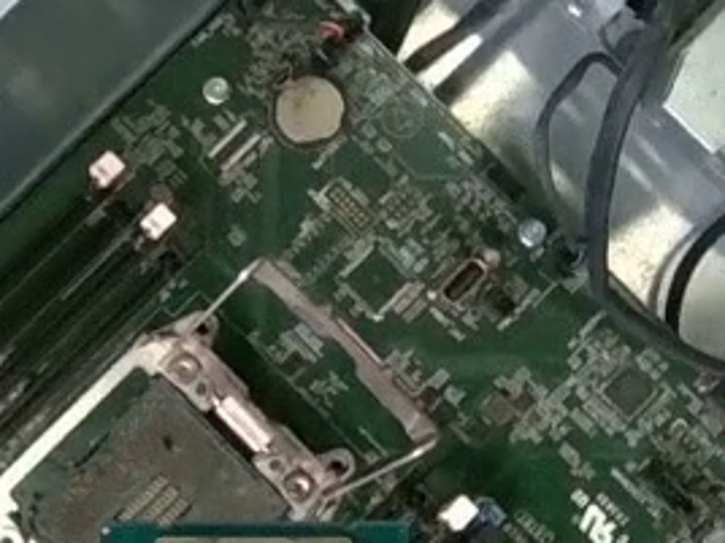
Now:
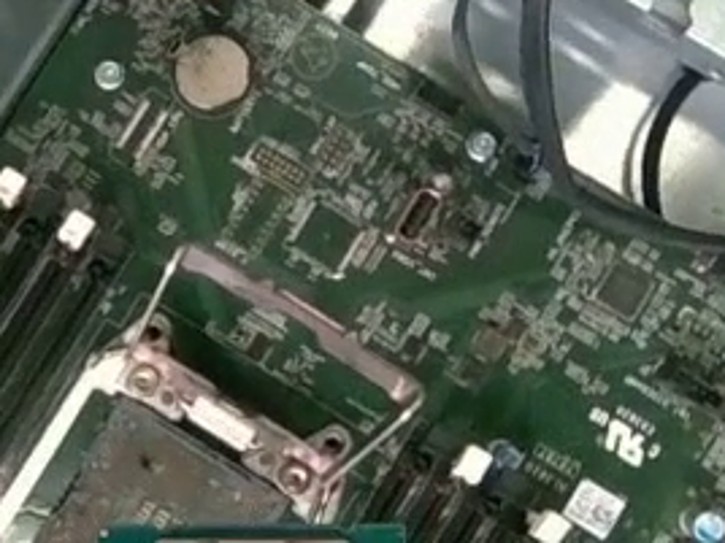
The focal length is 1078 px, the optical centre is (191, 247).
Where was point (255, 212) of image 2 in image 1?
[317, 243]
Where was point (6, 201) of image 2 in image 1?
[102, 181]
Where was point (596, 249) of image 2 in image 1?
[612, 349]
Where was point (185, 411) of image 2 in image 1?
[214, 405]
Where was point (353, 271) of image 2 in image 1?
[392, 316]
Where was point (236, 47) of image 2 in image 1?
[336, 92]
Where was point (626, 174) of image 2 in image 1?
[654, 288]
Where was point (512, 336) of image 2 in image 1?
[519, 408]
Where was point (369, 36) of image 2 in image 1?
[454, 110]
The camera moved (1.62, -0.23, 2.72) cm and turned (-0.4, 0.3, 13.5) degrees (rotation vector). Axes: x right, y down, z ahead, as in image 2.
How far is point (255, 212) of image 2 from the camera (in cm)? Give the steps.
In image 1: (317, 243)
Lens distortion: small
Corrected for the turn = (317, 243) rotated by (0.4, -0.3, -13.5) degrees = (306, 207)
Disparity in x = 306 - 255 = 51 px
Pixels from centre = 306 - 191 = 115 px
Depth = (focal length * move right - pixels from centre * move ahead) / disparity = (1078 * 1.62 - 115 * 2.72) / 51 = (1746.36 - 312.8) / 51 = 1433.56 / 51 = 28.1 cm
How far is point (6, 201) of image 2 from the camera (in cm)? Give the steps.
In image 1: (102, 181)
Lens distortion: small
Corrected for the turn = (102, 181) rotated by (0.4, -0.3, -13.5) degrees = (82, 197)
Disparity in x = 82 - 6 = 76 px
Pixels from centre = 82 - 191 = -109 px
Depth = (focal length * move right - pixels from centre * move ahead) / disparity = (1078 * 1.62 - (-109) * 2.72) / 76 = (1746.36 - (-296.48)) / 76 = 2042.84 / 76 = 26.9 cm
